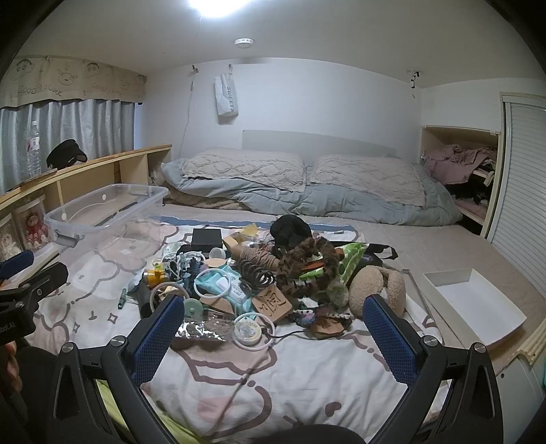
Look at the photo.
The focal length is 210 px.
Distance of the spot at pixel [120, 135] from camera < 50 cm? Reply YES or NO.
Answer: NO
